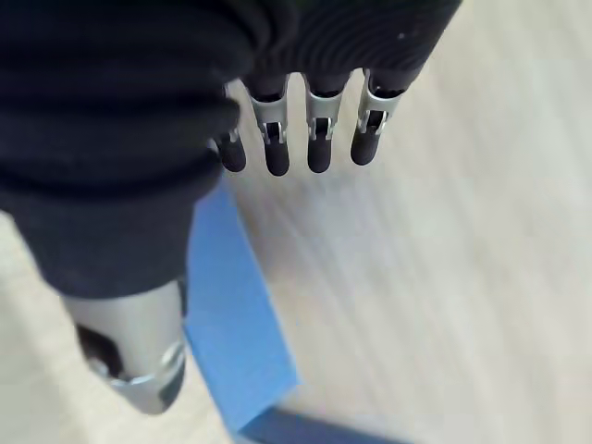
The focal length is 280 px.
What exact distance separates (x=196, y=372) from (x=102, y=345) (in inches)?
11.59

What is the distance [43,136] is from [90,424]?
31.2 centimetres

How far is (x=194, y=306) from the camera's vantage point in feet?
0.475

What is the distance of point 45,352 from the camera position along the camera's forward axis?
0.236 metres

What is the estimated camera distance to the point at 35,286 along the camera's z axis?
0.782 feet

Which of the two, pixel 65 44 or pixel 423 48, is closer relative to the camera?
pixel 65 44

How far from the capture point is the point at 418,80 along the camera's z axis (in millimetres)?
129

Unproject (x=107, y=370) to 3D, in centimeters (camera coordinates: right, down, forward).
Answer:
(-5.3, 4.0, 8.2)

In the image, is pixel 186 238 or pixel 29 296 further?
pixel 29 296

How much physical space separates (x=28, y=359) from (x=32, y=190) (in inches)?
10.86

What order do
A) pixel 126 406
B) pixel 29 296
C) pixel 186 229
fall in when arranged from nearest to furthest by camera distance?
pixel 186 229, pixel 29 296, pixel 126 406

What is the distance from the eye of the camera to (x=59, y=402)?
0.774ft

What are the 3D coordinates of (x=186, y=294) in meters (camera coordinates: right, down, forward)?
(-0.032, 0.019, 0.087)

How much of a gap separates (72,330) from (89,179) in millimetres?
282

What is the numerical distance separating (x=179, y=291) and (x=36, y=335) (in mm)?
249

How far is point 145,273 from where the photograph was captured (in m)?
0.061

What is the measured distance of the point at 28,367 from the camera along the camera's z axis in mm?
227

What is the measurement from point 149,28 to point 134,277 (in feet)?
0.151

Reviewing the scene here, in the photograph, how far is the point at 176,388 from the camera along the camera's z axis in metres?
0.105

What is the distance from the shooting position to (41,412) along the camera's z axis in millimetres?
227

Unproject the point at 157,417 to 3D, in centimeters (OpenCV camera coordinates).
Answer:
(-13.5, 19.2, 29.0)

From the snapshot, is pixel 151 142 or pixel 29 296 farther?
pixel 29 296

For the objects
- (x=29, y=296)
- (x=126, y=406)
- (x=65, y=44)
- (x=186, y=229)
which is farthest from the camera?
(x=126, y=406)
